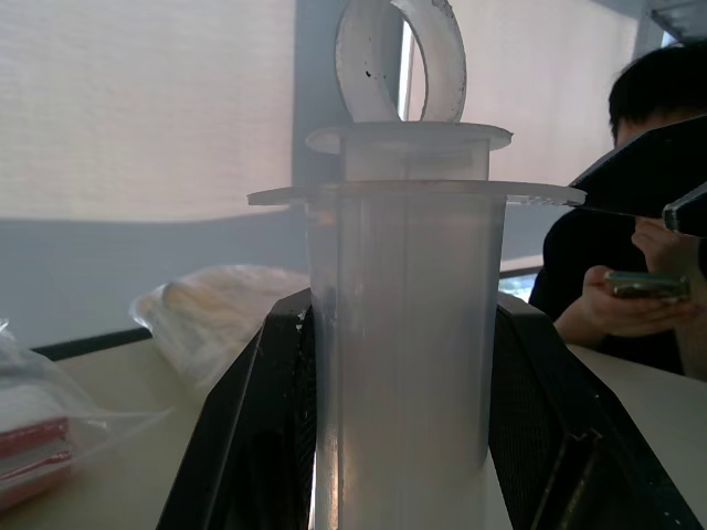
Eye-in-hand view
How far is the surface at (x=140, y=75) from me, looking through this camera?
a: 12 inches b: 6 inches c: 26 inches d: 55 inches
c
Say the depth of the surface at (x=252, y=363).
a: 3 inches b: 1 inch
a
What's the distance between the surface at (x=140, y=75) and the surface at (x=637, y=451)?
a: 9 inches b: 30 inches c: 20 inches d: 13 inches
b
Quick one: depth of the surface at (x=379, y=357)?
a: 3 inches b: 7 inches
a
